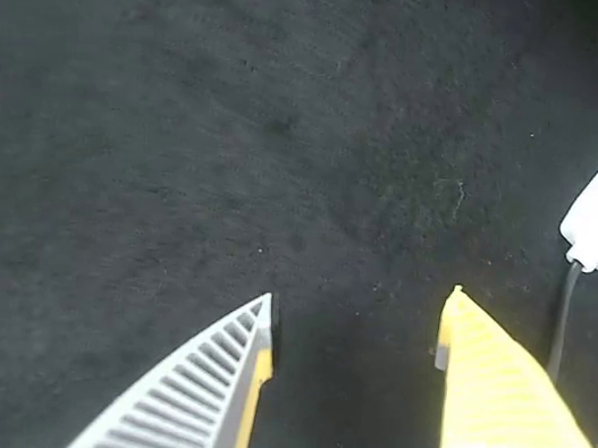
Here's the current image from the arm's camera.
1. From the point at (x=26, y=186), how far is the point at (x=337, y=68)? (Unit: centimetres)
12.0 cm
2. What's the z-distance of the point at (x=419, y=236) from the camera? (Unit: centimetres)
19.9 cm
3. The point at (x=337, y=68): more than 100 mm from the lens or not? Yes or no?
yes
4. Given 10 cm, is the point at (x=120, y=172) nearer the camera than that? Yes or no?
no
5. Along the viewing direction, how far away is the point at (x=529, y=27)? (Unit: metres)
0.232 m
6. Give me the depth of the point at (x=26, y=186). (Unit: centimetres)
17.0 cm
